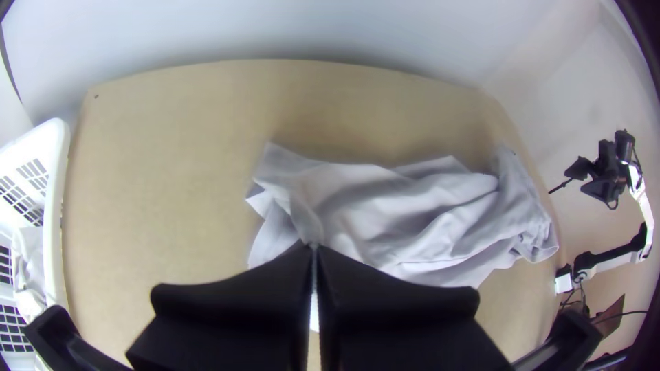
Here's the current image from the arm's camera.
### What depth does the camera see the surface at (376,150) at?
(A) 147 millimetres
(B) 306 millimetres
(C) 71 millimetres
(B)

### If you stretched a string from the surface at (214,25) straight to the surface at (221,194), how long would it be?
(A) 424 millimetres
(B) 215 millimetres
(A)

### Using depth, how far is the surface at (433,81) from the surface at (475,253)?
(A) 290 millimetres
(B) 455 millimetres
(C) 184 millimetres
(B)

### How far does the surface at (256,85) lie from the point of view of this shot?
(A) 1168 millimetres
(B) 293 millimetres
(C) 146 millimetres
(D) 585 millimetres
(B)

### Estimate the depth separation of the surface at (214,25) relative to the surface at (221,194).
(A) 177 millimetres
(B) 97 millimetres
(A)

